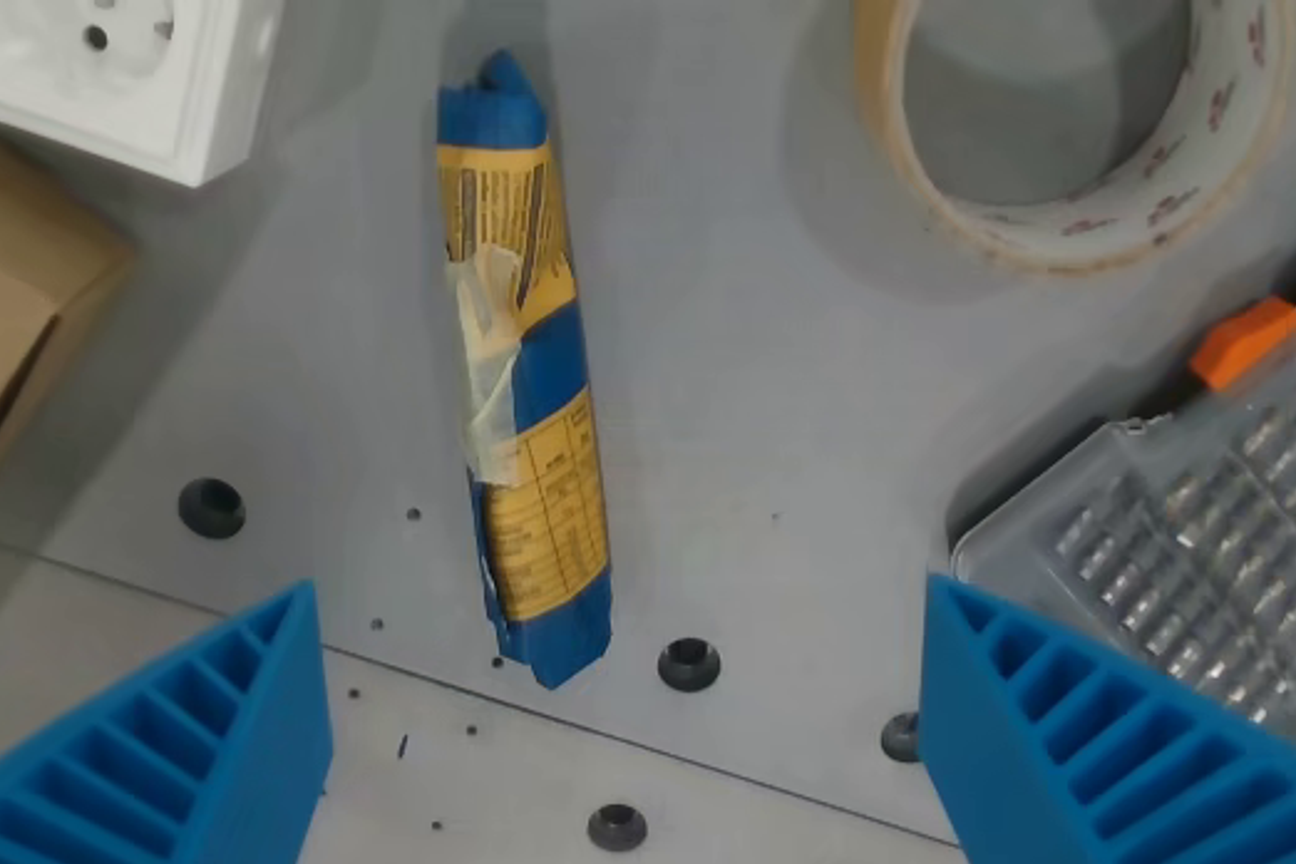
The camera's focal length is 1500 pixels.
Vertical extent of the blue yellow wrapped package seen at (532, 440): 3.8 cm
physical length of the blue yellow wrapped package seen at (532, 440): 15.5 cm
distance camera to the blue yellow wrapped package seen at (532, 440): 36.8 cm
